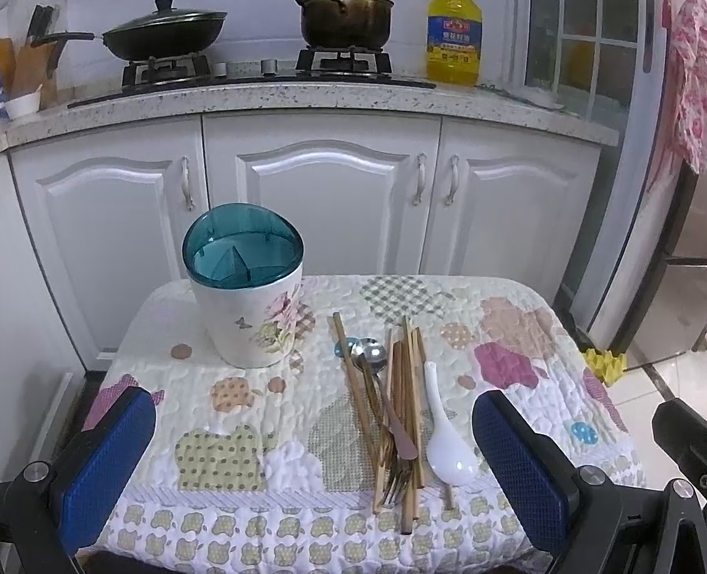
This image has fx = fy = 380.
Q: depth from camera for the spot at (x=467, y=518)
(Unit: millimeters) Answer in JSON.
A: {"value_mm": 266}
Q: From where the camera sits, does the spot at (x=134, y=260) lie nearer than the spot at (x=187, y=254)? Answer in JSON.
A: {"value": false}
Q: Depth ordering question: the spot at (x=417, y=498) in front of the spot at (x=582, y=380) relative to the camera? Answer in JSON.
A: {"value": true}
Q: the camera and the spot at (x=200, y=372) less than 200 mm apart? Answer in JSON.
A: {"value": false}
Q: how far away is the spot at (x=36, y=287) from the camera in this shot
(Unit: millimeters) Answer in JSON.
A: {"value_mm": 664}
